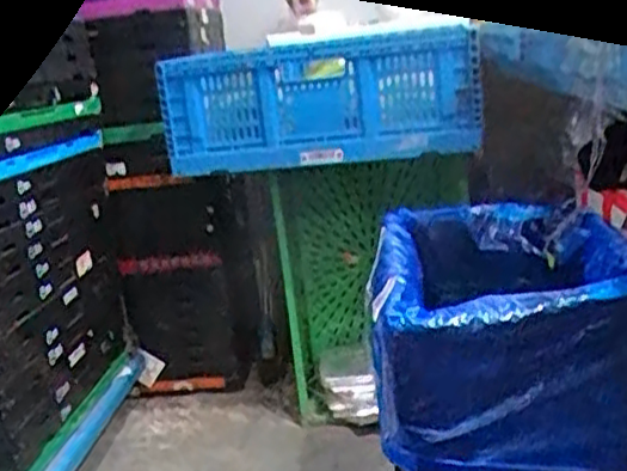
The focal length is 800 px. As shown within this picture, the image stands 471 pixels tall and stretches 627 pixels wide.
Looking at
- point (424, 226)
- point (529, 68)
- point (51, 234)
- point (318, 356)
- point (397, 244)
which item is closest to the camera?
point (397, 244)

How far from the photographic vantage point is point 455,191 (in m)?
1.845

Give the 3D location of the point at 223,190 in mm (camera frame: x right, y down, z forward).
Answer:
(-240, -120, 2145)

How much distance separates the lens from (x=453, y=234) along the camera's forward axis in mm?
955

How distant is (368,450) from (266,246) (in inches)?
26.10

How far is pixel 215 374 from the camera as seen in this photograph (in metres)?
2.123

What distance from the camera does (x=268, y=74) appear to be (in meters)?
1.569

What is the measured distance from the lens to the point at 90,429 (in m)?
1.741

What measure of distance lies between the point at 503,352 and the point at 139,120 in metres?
1.537

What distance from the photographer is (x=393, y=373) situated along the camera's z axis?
61.8cm

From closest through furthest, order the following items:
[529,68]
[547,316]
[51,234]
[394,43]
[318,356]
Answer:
[547,316] → [529,68] → [51,234] → [394,43] → [318,356]

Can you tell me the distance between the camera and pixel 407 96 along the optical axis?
165.8 centimetres

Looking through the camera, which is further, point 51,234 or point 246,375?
point 246,375

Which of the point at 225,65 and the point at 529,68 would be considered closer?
the point at 529,68

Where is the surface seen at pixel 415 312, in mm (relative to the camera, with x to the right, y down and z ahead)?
(77, 58, 610)

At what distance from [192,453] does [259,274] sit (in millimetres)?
527

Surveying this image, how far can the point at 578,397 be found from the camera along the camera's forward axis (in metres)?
0.629

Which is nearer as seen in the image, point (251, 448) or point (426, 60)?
point (426, 60)

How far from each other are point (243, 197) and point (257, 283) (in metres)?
0.236

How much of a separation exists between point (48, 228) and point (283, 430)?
736mm

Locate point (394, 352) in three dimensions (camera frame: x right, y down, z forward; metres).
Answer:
(0.062, 0.089, 0.614)

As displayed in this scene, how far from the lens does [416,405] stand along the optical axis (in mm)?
612

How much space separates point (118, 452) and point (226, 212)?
0.667 metres
